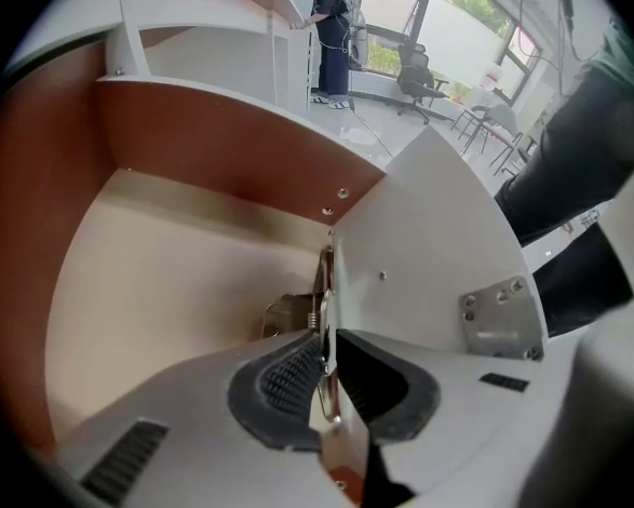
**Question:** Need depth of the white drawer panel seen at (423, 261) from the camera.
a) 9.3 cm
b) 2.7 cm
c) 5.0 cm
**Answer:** a)

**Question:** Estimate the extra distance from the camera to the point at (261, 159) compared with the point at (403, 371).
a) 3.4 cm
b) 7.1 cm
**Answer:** b)

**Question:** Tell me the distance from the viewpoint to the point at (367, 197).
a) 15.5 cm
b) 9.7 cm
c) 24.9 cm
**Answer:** a)

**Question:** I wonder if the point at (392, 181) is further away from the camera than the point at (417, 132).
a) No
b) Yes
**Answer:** a)

